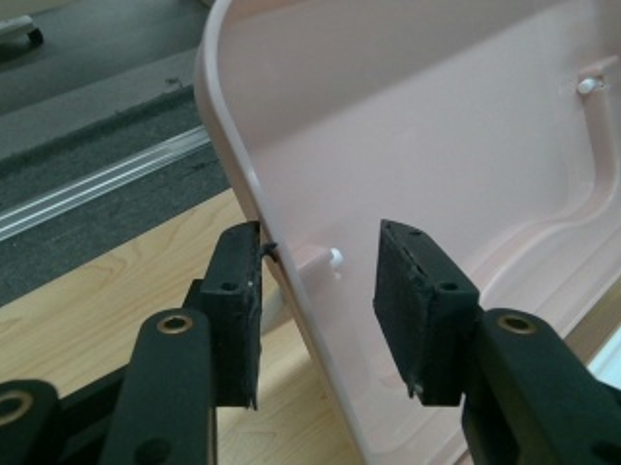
1. How much farther than the lid @ (449, 146) is the spot at pixel (154, 144) from the camera? Round it.
41 inches
2. distance camera the spot at pixel (63, 194)
Round it.
43 inches
3. Determine the distance from the spot at pixel (216, 233) to the lid @ (449, 146). Round it.
9 inches
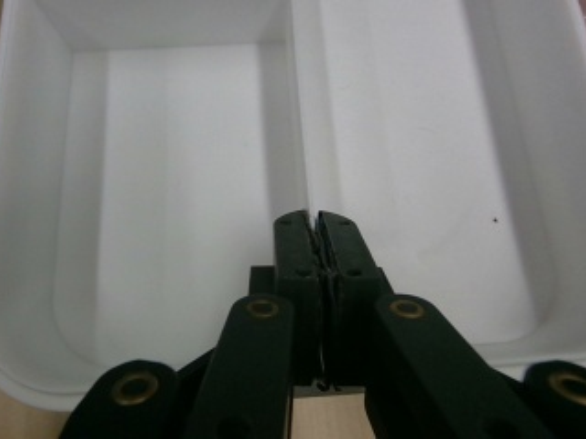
4. distance camera the spot at pixel (231, 244)
Round it.
7 inches
5. Determine the distance from the spot at pixel (531, 286) to the spot at pixel (231, 244). Round it.
5 inches
